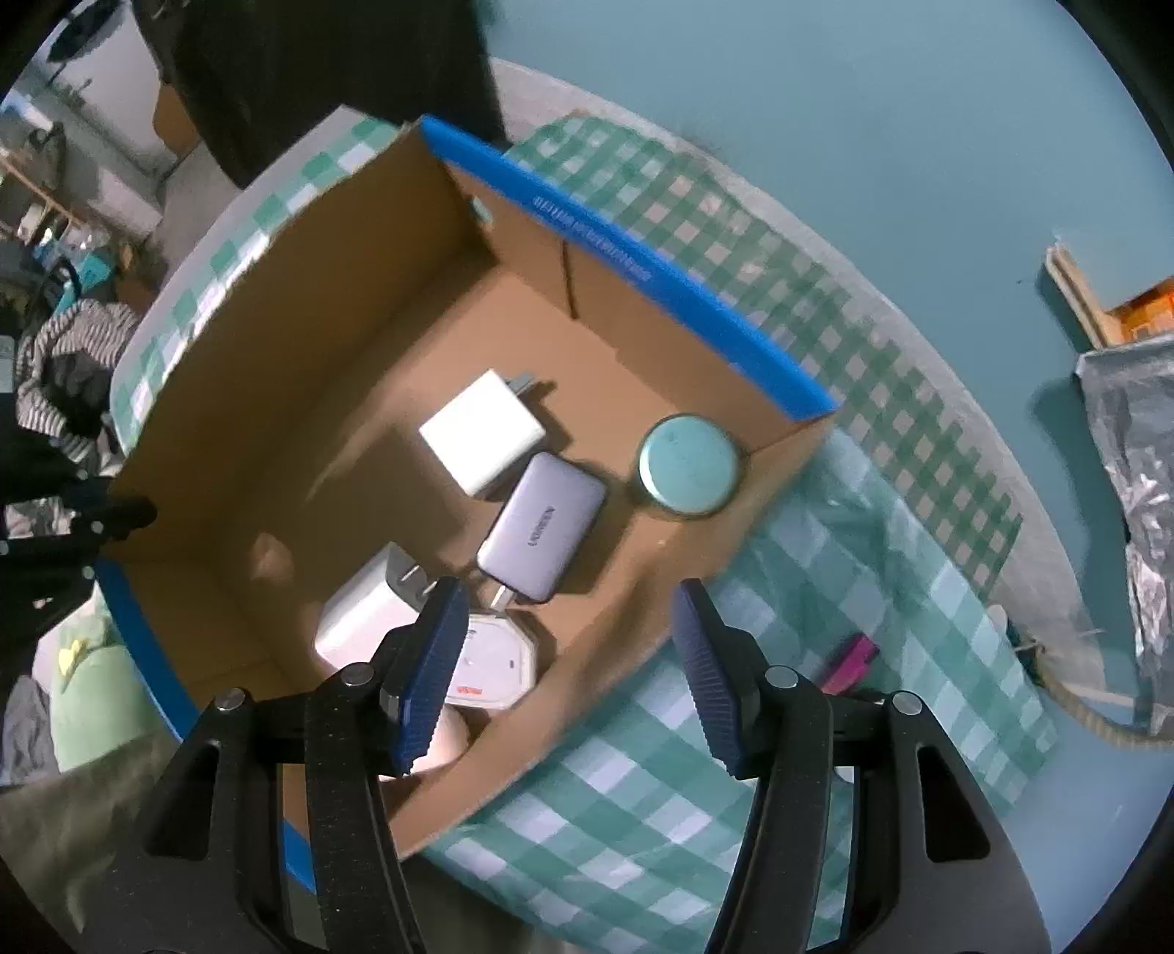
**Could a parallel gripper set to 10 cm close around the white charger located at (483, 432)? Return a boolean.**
true

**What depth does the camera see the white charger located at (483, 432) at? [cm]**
22.4

